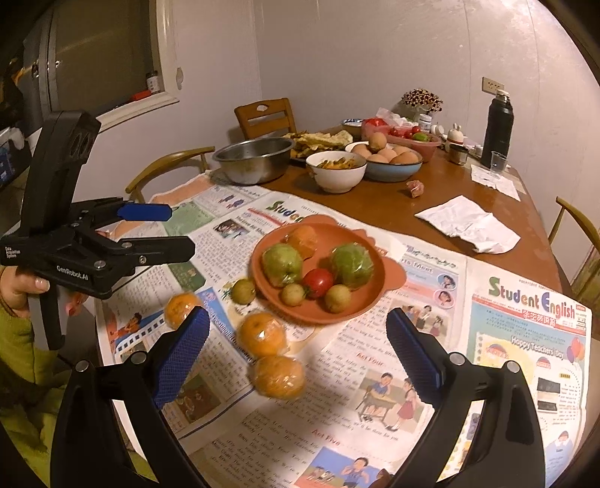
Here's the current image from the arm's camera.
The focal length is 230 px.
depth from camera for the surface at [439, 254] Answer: 27.1 cm
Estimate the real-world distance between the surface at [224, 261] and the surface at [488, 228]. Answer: 43.8 cm
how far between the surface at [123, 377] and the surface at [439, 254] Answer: 33.7 cm
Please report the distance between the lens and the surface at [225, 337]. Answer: 20.7 cm
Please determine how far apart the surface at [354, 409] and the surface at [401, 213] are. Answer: 31.0 cm
